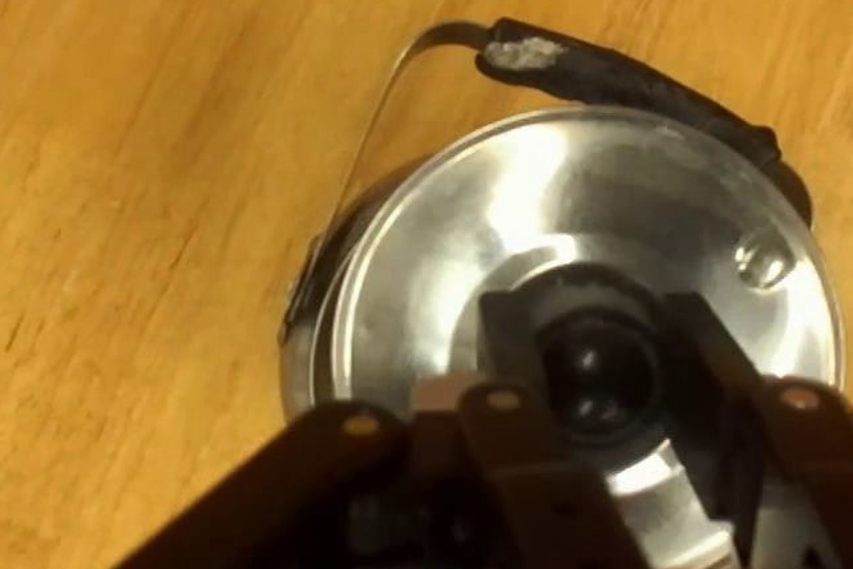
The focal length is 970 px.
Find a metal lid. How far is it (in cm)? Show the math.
Location: (585, 184)
Opposite edges: (346, 265), (813, 239)
Size in pixels = sqrt((813 - 346)^2 + (265 - 239)^2) = 468 px
Actual size ≈ 8.8 cm
Distance from the camera = focal length * actual size / size in pixels = 970 * 8.8 / 468 = 18.2 cm
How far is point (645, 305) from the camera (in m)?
0.175
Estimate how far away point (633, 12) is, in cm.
29.9
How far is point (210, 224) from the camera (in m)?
0.291
